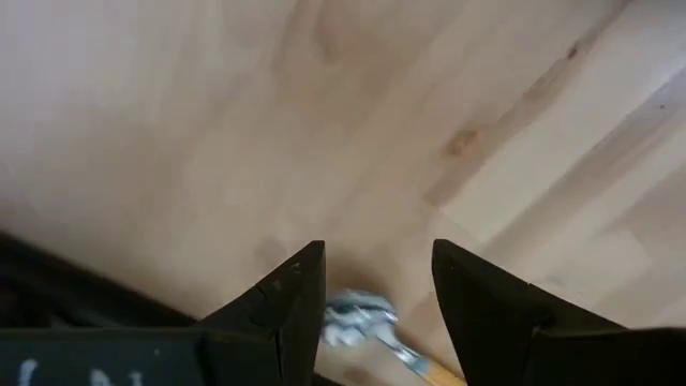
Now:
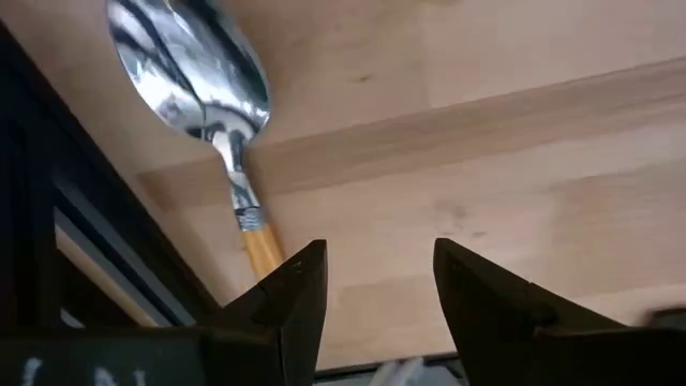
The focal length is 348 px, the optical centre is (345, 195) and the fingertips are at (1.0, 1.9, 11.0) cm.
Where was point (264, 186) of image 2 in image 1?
[413, 339]
